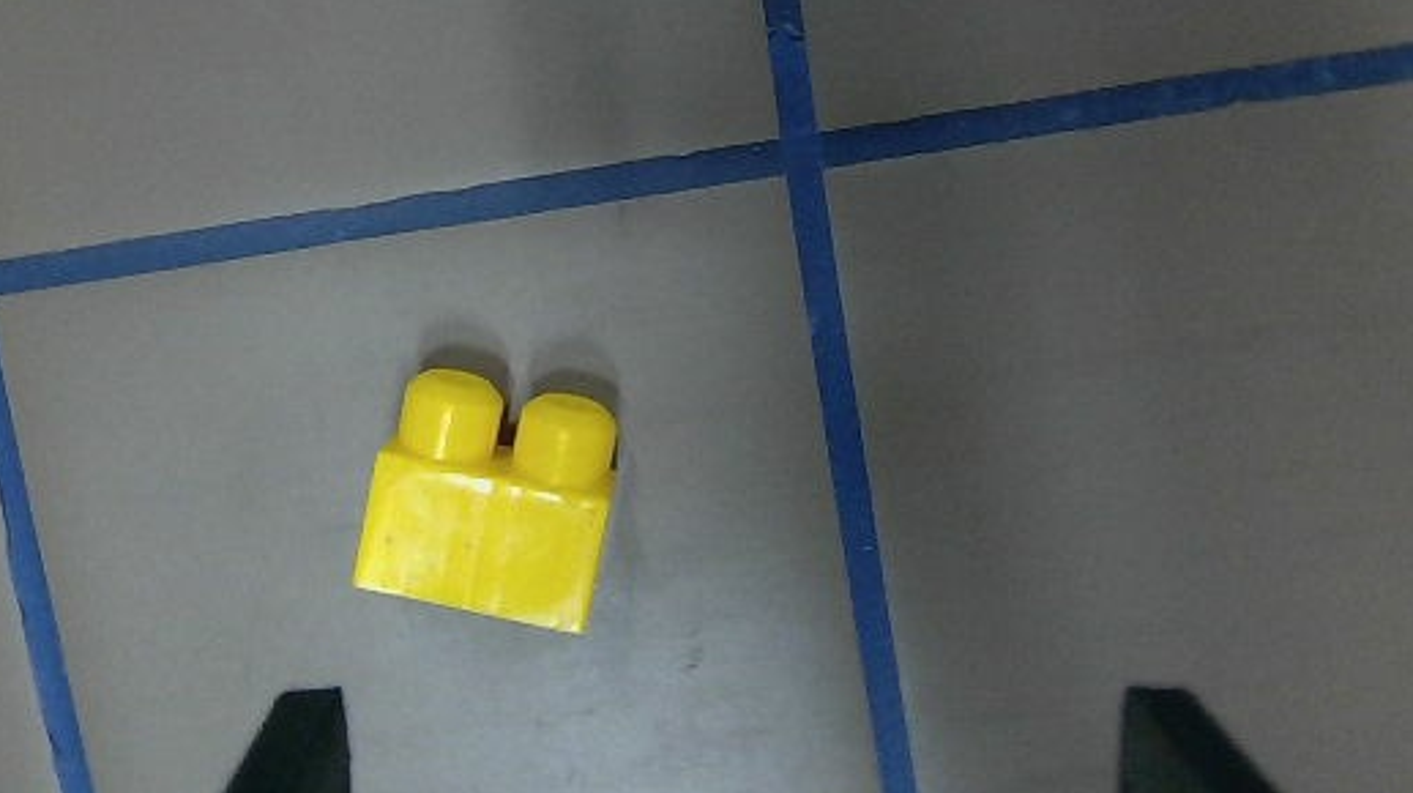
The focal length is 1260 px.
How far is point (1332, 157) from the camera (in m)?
0.337
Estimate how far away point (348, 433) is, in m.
0.353
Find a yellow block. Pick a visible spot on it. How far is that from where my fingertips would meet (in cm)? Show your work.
Where the fingertips would meet: pixel (742, 707), depth: about 16.0 cm
Yellow block: pixel (487, 526), depth: about 33.1 cm
Forward = object depth - fingertip depth = 33.1 - 16.0 = 17.1 cm
Right of the fingertips: about -5.4 cm
Down from the fingertips: about 1.5 cm
Total distance = sqrt(forward^2 + right^2 + down^2) = sqrt(17.1^2 + (-5.4)^2 + 1.5^2) = 18.0 cm
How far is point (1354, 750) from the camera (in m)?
0.355
